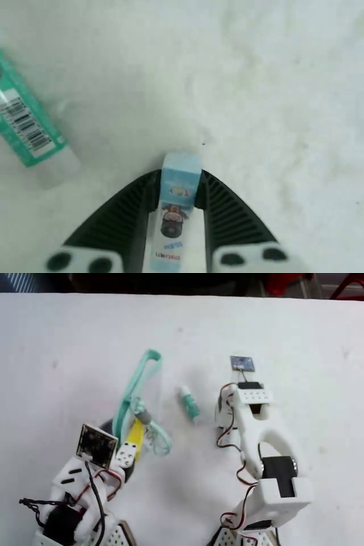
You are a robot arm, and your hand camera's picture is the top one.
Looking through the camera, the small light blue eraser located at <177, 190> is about 4.5 in away.
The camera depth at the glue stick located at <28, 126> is 4.2 in.
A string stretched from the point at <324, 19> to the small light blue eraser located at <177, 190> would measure 3.7 in.
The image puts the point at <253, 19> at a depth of 4.2 in.
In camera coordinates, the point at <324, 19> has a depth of 4.2 in.
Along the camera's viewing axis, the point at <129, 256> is 3.3 in out.
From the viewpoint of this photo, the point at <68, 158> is 4.7 in away.
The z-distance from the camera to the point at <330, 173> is 5.1 in.
